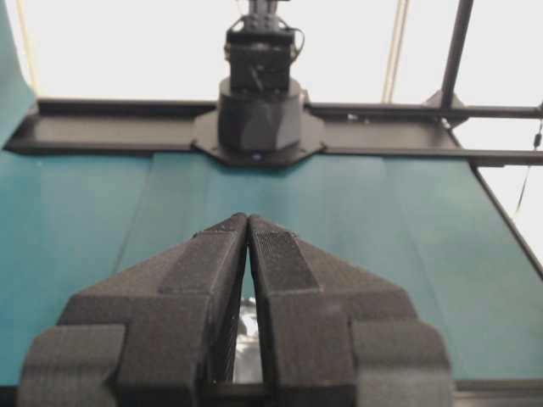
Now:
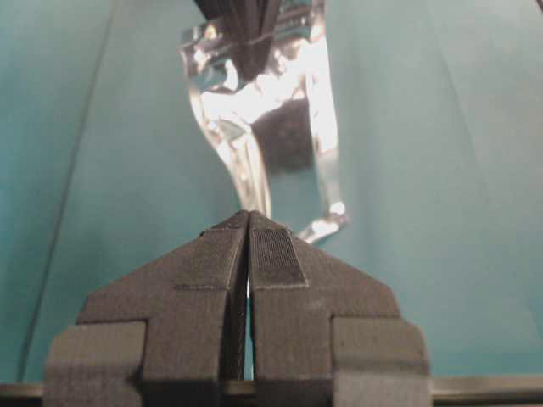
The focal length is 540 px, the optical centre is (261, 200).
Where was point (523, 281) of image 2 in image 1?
out of view
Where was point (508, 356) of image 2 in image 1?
out of view
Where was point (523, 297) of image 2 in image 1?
out of view
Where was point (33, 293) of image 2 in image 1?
out of view
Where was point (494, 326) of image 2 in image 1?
out of view
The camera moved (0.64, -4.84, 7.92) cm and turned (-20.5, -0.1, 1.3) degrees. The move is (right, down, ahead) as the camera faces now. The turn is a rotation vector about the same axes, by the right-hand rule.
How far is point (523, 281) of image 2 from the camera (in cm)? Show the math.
Match in image 1: out of view, so can't triangulate
Depth: about 39.5 cm
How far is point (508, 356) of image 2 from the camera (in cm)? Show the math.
Match in image 1: out of view, so can't triangulate
Depth: about 36.5 cm
